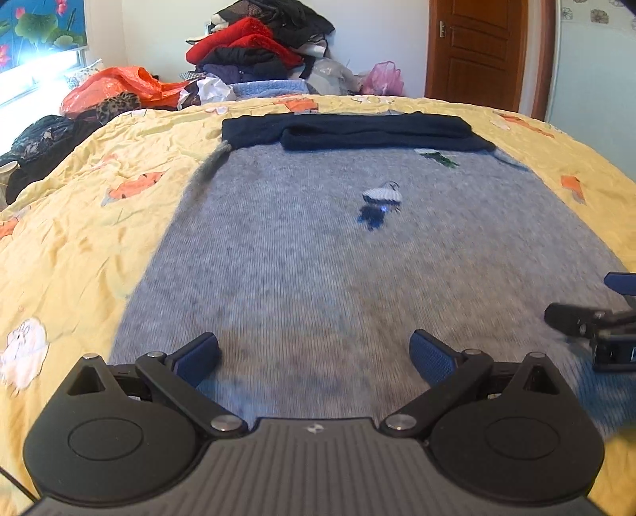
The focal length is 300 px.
**quick q: pixel column 119, row 303 farther from cam than pixel column 373, row 209? (Y/N)**
N

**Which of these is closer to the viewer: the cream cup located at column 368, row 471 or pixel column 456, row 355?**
no cream cup in this image

**depth check: pixel column 243, row 178 vs pixel column 91, row 146, which is farther**
pixel column 91, row 146

**Give the pixel coordinates of a small grey knit sweater.**
column 318, row 254

**Can you see the pink bag? (Y/N)**
Y

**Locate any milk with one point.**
no milk in this image

**Depth of the orange bag located at column 119, row 85 from the viewer?**
roughly 676 millimeters

**Point to the wooden door.**
column 477, row 52

